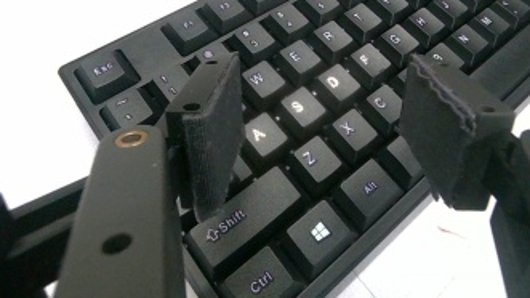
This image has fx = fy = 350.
true length of the Shift key seen at [223, 239]: 38 millimeters
object width the Shift key seen at [223, 239]: 17 millimeters
depth reading for the space bar seen at [508, 68]: 156 millimeters
